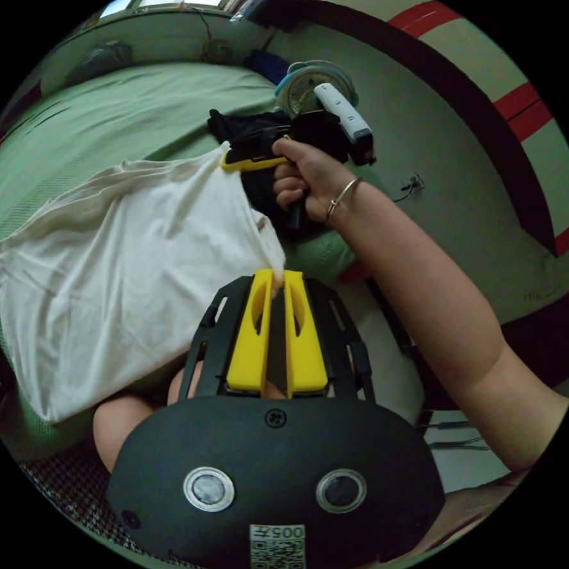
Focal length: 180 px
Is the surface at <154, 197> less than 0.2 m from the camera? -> no
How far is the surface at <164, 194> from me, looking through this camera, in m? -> Its depth is about 0.280 m.
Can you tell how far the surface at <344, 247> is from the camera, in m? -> The camera is 0.530 m from the surface at <344, 247>.
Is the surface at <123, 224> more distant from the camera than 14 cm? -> yes
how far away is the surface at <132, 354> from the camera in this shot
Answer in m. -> It's roughly 0.198 m from the lens.
